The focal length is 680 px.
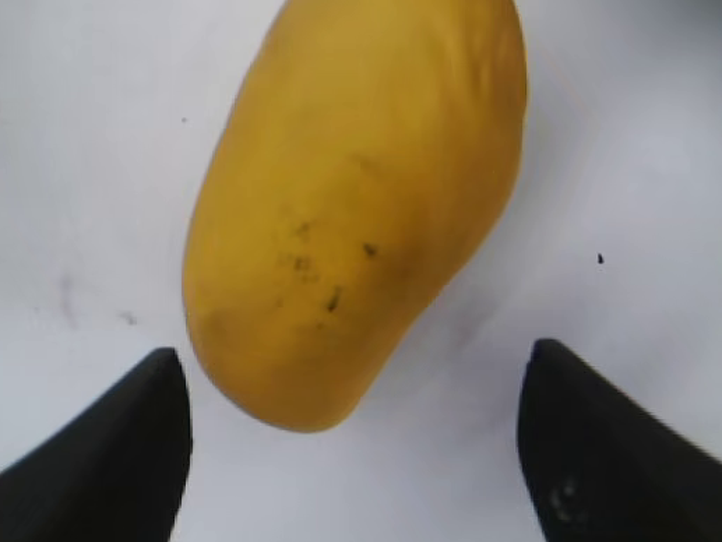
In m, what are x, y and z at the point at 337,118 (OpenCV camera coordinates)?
(-0.004, -0.025, 0.112)

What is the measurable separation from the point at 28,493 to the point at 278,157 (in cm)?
6.3

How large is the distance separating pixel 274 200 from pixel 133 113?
0.072m

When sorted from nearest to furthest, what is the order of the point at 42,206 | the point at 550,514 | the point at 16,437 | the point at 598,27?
the point at 550,514, the point at 598,27, the point at 42,206, the point at 16,437

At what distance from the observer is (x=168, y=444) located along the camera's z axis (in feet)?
0.355

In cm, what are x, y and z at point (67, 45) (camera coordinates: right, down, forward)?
(-7.0, -5.4, 16.4)

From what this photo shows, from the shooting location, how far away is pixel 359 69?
4.33 inches

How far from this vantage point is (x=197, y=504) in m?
0.213

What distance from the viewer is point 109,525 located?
86 millimetres

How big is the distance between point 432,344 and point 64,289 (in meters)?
0.103

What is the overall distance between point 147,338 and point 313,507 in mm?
72

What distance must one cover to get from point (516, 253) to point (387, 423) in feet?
0.204

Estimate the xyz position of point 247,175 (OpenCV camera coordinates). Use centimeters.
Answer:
(-2.0, -1.7, 11.9)

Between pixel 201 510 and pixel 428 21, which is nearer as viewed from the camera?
pixel 428 21

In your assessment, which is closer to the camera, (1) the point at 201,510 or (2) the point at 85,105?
(2) the point at 85,105

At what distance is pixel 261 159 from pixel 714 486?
8.1cm

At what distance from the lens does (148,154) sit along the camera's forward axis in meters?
0.174

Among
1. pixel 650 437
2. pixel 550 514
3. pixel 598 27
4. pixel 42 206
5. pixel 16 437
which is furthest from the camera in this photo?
pixel 16 437

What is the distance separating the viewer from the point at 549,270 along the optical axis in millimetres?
175

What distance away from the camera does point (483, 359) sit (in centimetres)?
18.7

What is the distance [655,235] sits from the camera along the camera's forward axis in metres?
0.171

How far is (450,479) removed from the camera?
0.671ft

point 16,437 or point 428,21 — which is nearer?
point 428,21
